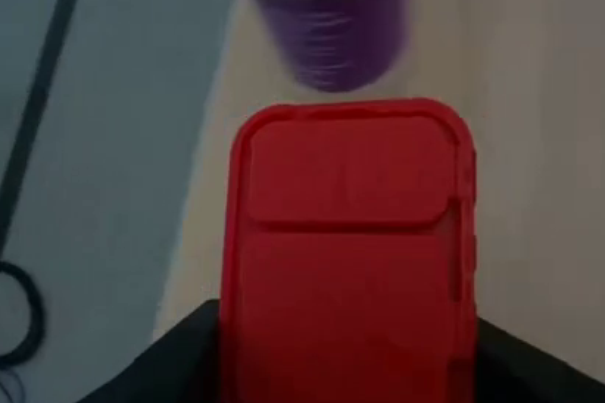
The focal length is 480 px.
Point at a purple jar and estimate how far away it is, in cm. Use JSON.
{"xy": [334, 15], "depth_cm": 12.8}
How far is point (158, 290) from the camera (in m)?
1.173
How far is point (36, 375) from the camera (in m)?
1.208
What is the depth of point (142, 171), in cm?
124.3
